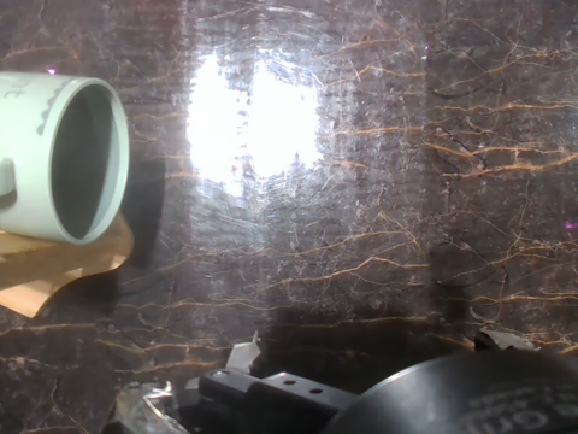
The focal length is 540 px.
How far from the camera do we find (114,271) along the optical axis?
0.421m

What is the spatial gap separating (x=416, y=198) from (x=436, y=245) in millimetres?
40

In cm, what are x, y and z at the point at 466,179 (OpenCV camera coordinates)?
(13.7, -2.9, 42.7)

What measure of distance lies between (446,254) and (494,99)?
125mm

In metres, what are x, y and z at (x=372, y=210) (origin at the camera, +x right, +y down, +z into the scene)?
(0.065, -0.005, 0.426)

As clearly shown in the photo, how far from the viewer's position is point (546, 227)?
0.429m

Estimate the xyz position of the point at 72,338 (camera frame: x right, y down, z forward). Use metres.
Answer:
(-0.169, 0.094, 0.422)

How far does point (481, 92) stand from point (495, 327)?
0.182 metres

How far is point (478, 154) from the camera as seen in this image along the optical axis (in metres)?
0.427

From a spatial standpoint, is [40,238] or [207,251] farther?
[207,251]

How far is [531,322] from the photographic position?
430 mm

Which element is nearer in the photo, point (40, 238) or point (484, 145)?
point (40, 238)

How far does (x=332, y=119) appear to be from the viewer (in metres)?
0.424

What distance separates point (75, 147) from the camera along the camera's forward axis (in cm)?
31.1

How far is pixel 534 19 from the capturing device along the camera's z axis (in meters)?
0.427

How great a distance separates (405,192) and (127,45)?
24.3cm

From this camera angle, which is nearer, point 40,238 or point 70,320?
point 40,238

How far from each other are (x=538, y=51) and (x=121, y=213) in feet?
1.132

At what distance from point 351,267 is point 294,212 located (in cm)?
6.1

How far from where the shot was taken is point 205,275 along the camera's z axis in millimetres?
423

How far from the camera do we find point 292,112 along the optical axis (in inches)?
16.65
